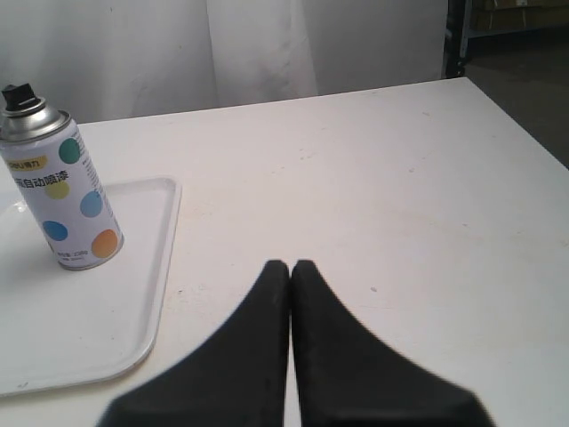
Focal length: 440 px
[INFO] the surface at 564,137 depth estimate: 189.1 centimetres
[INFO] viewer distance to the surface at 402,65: 83.9 centimetres
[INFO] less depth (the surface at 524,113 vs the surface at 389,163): The surface at 389,163
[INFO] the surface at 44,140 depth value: 33.8 centimetres
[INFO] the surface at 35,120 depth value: 33.8 centimetres
